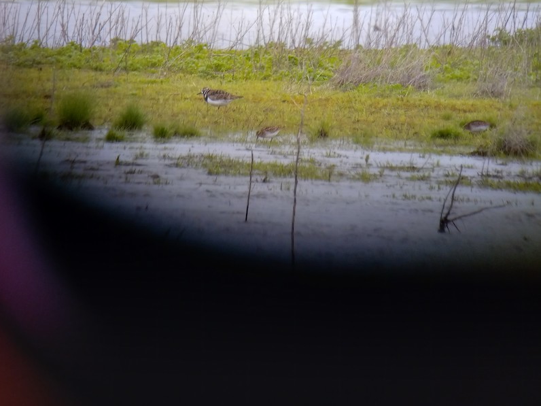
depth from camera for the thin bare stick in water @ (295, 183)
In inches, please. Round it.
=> It's about 192 inches away.
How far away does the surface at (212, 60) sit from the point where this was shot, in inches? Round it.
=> It's roughly 196 inches from the lens.
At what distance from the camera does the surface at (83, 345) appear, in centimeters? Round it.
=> The depth is 477 centimeters.
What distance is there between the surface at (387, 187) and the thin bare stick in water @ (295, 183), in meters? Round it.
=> My estimate is 0.44 meters.
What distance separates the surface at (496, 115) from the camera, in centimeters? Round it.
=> 484 centimeters, roughly.
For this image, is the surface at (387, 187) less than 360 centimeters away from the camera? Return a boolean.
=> False
